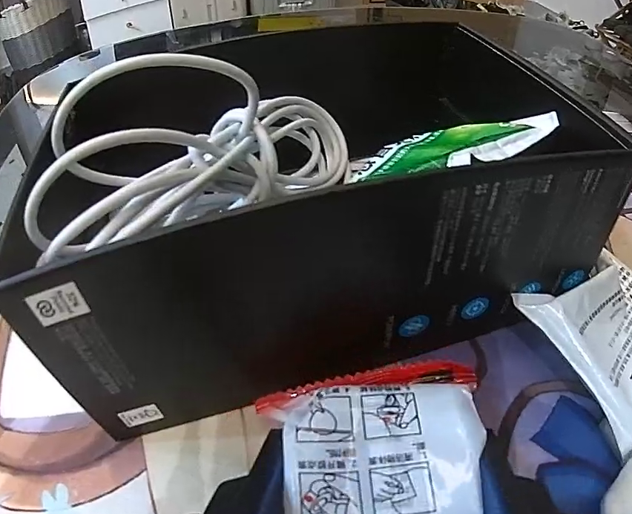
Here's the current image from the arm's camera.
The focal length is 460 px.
nearest to cam (the black box at x=311, y=273|the spot at x=235, y=384): the black box at x=311, y=273
estimated depth of the spot at x=610, y=276: 14.5 cm
